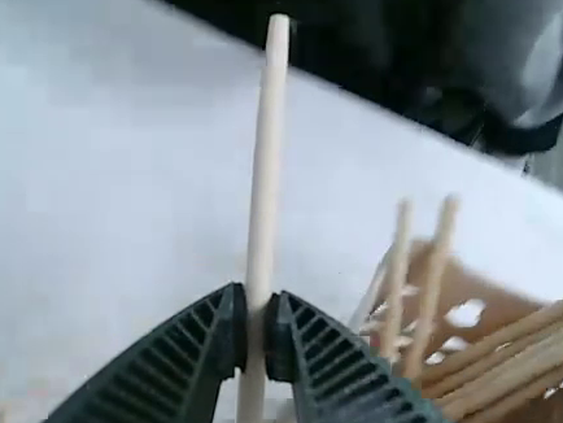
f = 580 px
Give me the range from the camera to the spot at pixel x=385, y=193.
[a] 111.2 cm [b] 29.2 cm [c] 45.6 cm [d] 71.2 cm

[c]

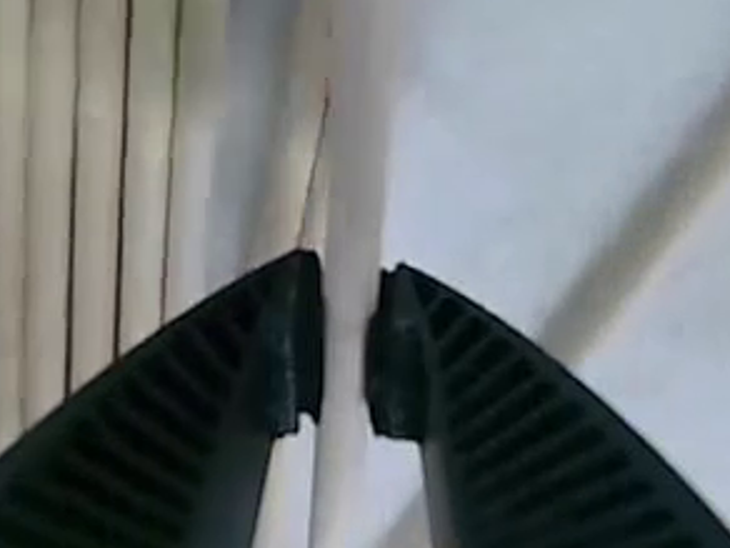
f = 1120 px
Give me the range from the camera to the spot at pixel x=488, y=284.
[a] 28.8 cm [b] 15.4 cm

[b]

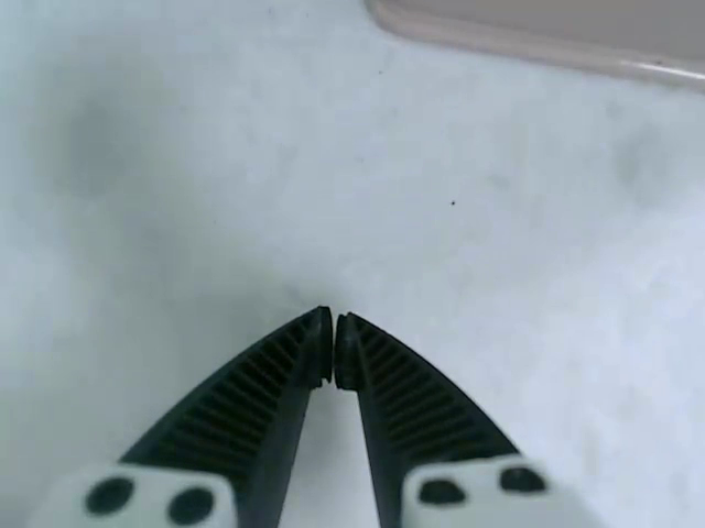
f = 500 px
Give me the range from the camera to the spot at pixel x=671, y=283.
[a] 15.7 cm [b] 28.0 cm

[a]

